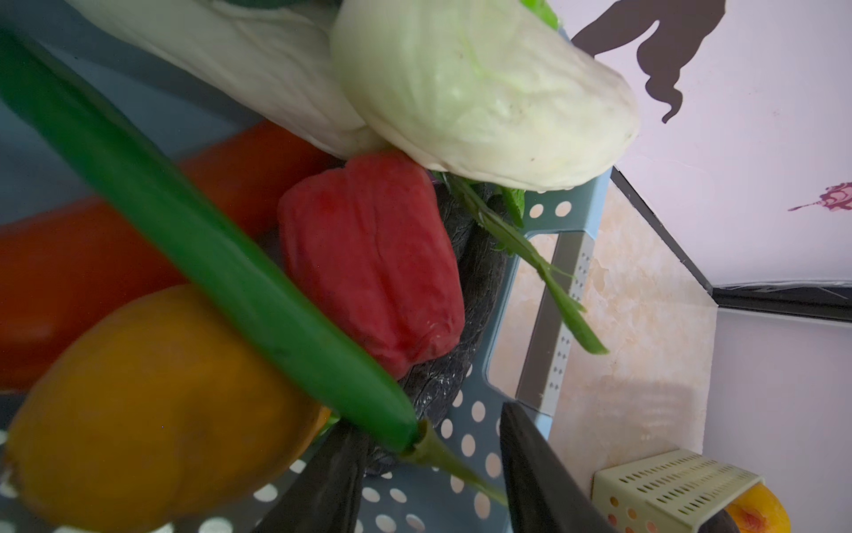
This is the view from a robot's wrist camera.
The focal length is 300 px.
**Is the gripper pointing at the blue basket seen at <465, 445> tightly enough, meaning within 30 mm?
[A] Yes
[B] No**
B

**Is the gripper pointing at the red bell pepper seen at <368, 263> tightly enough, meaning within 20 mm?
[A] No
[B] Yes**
A

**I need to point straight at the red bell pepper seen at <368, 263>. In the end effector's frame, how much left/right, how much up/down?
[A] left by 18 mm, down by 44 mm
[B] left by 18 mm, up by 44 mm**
B

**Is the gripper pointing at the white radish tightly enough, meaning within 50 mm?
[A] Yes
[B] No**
B

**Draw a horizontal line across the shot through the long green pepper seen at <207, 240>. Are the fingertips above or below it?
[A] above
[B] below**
B

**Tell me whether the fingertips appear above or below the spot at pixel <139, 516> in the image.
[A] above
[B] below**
A

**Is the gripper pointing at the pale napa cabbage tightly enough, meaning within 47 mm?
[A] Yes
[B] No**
B

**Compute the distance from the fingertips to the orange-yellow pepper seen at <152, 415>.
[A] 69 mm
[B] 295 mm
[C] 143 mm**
A

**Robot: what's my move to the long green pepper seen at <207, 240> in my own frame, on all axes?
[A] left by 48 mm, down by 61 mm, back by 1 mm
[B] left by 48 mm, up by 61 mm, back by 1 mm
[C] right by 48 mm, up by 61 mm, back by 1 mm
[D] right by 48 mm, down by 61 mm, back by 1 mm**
B

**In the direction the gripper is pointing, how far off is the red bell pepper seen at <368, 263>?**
20 mm.

